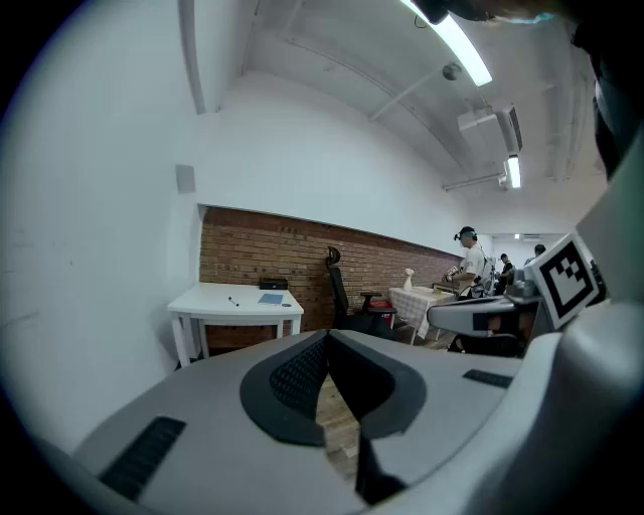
Operator: Who's farther from the camera here, pixel (239, 135) or pixel (353, 253)?
Robot: pixel (353, 253)
Operator: how far is pixel (286, 155) from pixel (244, 125) in real life
I need it in centimeters.
Robot: 50.3
Operator: Depth estimate for pixel (218, 184), please. I need it in centimeters.
Robot: 103.0
Operator: Please report the distance between the lens and pixel (244, 125). I need it in centimeters.
Robot: 104.5
Operator: i need the depth for pixel (286, 155)
I need it in centimeters.
Robot: 125.4
Operator: Straight-line distance, pixel (251, 304) to pixel (353, 253) in centimeters?
Robot: 126.9
